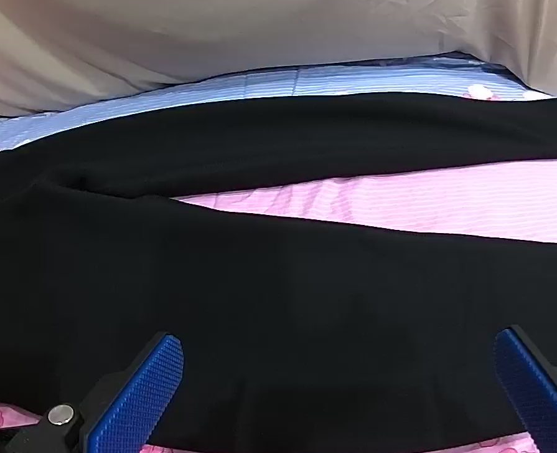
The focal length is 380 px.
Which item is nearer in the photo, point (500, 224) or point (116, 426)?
point (116, 426)

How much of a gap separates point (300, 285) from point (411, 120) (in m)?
0.213

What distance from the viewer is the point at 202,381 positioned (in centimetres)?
20.8

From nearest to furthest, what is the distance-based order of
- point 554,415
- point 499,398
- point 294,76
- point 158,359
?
point 554,415 → point 158,359 → point 499,398 → point 294,76

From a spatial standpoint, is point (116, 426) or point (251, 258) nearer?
point (116, 426)

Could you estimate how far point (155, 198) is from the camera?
0.311 metres

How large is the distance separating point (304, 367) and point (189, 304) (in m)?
0.087

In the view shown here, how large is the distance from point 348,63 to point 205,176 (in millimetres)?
297

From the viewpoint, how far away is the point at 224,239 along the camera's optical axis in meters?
0.281

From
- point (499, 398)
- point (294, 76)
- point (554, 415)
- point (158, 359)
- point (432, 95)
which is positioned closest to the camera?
point (554, 415)

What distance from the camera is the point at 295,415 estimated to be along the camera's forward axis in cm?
18.9

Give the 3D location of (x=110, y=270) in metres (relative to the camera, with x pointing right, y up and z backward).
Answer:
(-0.129, -0.033, -0.276)

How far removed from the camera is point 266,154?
0.323 metres

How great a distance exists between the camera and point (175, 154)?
1.104ft

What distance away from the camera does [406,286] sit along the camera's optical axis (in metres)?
0.238

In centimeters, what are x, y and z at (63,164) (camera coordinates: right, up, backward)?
(-22.4, 6.1, -35.4)

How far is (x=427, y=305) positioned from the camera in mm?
227

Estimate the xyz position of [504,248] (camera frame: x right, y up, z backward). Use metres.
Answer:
(0.165, -0.017, -0.250)

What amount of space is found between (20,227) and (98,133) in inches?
5.10

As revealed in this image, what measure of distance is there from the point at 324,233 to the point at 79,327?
0.191 m

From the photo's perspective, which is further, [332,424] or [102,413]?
[332,424]

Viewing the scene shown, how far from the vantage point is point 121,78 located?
470 mm

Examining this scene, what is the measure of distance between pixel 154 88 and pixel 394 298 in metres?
0.425
